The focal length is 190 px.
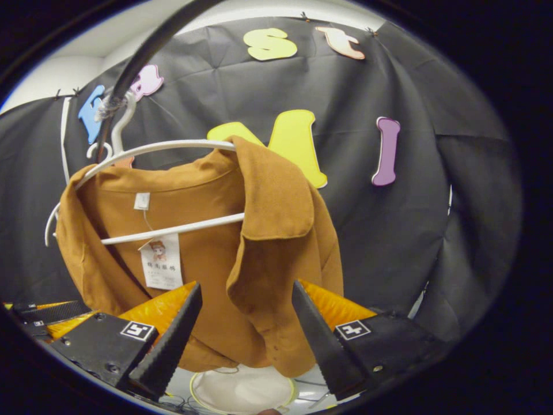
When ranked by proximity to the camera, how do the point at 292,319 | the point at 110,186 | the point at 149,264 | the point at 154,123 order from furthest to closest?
the point at 154,123, the point at 292,319, the point at 149,264, the point at 110,186

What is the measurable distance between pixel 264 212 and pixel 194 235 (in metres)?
0.086

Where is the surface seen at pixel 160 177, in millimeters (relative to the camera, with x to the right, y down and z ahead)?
(-115, -36, 156)

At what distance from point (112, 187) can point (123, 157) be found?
0.166 feet

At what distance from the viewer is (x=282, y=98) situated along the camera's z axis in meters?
0.493

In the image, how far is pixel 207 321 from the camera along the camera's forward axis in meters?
0.200

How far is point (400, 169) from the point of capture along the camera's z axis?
1.972ft

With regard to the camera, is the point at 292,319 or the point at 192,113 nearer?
the point at 292,319

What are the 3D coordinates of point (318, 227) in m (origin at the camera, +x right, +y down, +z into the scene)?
(0.042, 0.023, 0.178)

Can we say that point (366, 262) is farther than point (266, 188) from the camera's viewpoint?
Yes

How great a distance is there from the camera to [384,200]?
639mm

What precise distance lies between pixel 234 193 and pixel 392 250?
33.31 inches

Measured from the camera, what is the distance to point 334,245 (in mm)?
198

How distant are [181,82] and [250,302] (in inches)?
29.03

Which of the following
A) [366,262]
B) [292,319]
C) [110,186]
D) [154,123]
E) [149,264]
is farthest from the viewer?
[366,262]

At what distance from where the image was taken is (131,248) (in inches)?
6.22

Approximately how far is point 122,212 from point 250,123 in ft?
1.561

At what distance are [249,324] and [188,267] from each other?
145 millimetres

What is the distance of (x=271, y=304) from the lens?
0.195 meters

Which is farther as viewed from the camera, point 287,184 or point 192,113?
point 192,113

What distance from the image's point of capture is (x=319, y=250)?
7.27 inches

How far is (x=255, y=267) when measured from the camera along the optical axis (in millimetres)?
168

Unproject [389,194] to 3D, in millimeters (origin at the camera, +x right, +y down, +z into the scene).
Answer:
(454, -60, 633)
